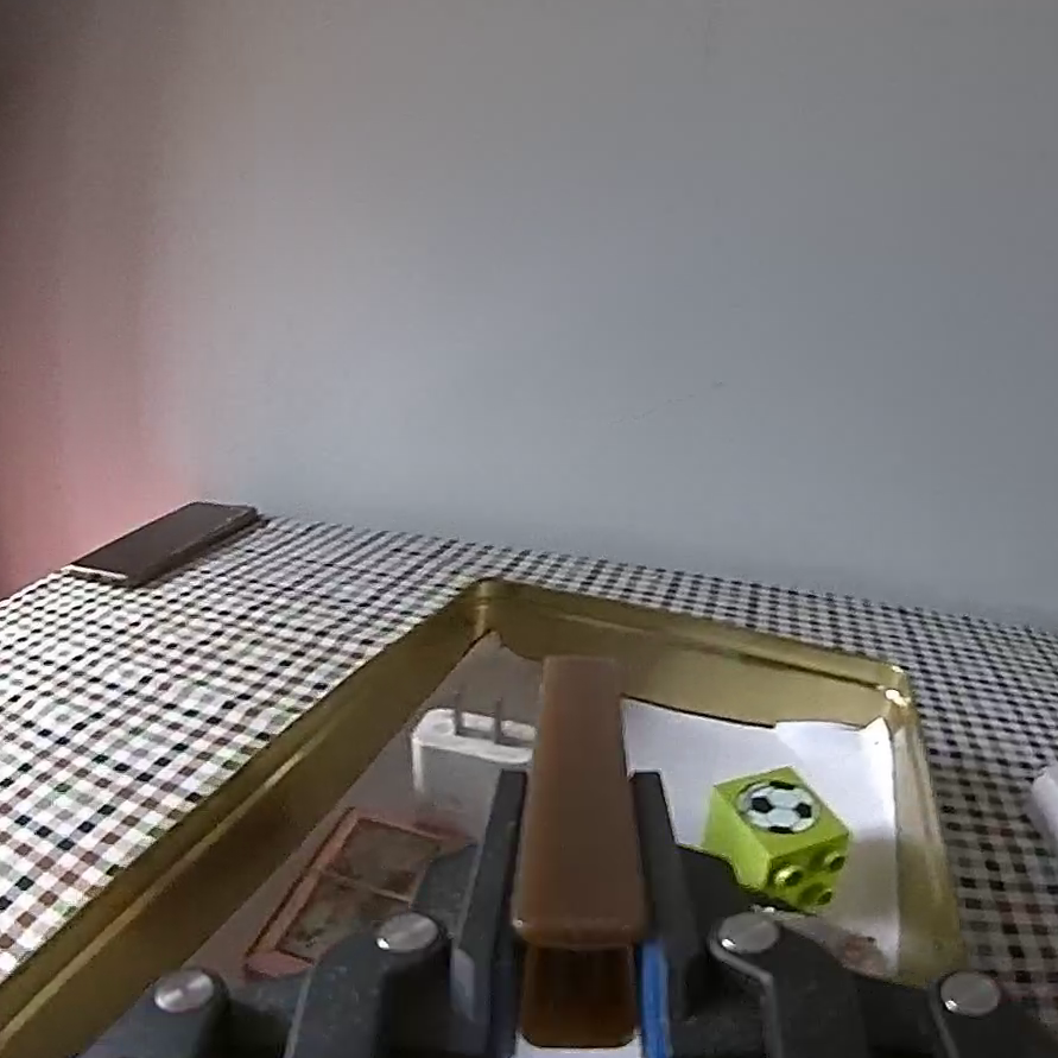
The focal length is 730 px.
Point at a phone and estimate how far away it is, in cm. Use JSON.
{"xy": [179, 536], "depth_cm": 47.5}
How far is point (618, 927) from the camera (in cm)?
8.0
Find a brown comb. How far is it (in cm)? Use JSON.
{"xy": [575, 885], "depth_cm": 8.7}
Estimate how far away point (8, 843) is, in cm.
19.4
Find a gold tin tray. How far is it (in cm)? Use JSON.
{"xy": [192, 879], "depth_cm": 16.5}
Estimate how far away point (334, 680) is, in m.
0.333
